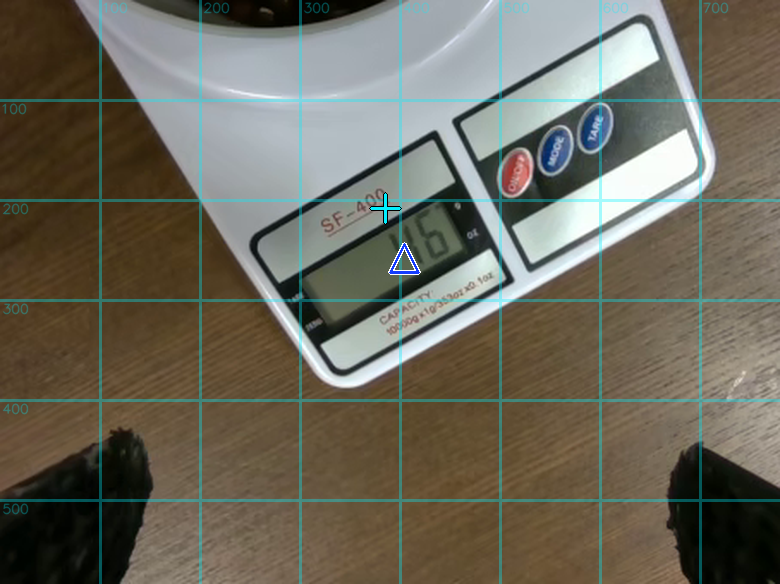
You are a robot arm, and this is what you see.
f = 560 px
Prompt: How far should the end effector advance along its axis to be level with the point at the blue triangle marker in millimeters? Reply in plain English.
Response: 94 mm from the fingertips.

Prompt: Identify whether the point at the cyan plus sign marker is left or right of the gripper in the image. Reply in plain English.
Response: Easy: left.

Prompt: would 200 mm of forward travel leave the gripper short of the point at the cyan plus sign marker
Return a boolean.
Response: False

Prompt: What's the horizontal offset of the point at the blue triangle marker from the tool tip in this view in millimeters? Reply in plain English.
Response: 5 mm left, roughly.

